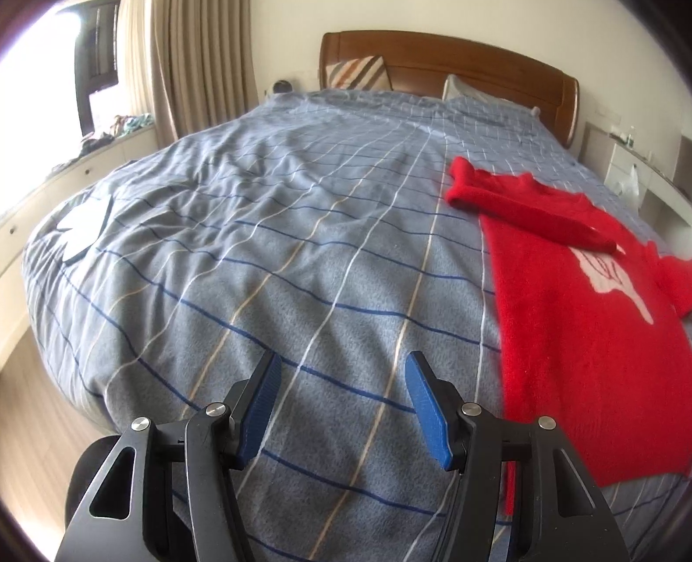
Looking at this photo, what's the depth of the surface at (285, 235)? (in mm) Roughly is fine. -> 228 millimetres or so.
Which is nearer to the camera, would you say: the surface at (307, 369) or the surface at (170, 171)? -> Looks like the surface at (307, 369).
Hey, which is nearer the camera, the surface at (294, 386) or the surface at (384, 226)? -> Pretty sure it's the surface at (294, 386).
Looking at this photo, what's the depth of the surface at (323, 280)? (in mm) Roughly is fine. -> Estimated at 188 millimetres.
